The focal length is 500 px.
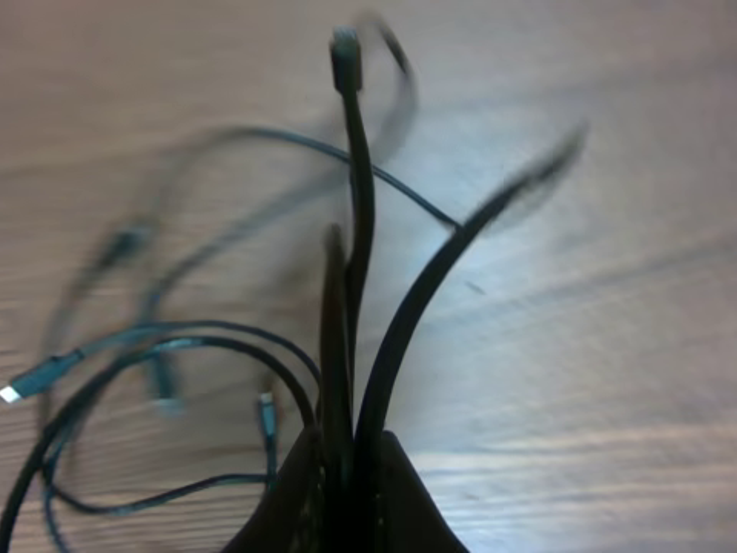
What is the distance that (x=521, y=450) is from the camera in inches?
12.15

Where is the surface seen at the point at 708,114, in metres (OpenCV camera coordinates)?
(0.205, -0.098, 0.303)

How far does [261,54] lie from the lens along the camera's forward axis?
1.006ft

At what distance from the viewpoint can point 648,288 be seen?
305mm

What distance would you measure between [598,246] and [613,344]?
0.199 feet

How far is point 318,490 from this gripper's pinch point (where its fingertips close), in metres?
0.02

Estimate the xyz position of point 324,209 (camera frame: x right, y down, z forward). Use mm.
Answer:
(-27, -41, 308)

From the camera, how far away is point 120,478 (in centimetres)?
31.3

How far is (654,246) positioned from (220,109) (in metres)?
0.28

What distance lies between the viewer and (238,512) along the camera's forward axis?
312mm

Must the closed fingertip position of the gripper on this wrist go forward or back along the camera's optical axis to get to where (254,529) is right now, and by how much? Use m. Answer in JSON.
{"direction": "back", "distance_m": 0.036}

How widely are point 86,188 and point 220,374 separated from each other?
0.14 metres

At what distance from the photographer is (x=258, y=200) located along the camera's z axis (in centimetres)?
30.8

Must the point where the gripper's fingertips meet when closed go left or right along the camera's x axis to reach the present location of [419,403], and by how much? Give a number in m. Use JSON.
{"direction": "right", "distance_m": 0.035}

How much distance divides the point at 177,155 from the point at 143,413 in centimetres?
16.4

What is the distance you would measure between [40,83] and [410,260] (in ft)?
0.85

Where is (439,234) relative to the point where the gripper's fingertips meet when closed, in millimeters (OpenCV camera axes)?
(46, -60, 211)

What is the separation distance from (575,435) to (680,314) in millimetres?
98

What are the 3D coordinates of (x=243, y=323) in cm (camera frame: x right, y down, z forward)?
(-7.8, 2.9, 31.0)

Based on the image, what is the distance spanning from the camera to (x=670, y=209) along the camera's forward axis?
304 millimetres

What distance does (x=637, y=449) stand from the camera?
0.31m

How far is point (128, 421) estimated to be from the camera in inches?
12.29
